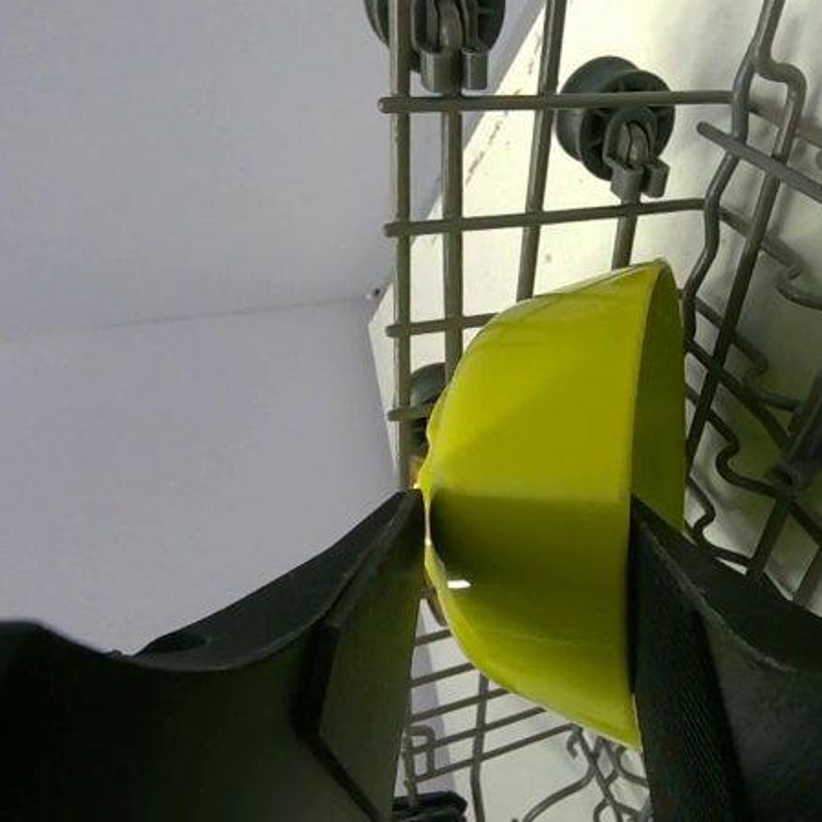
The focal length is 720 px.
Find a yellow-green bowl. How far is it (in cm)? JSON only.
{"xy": [557, 420], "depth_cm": 12.6}
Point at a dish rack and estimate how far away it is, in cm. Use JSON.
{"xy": [819, 491], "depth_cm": 17.5}
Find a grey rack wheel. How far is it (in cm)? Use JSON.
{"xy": [583, 127], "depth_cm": 18.2}
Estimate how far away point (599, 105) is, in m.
0.168
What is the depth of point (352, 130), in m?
0.445
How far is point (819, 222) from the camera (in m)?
0.160
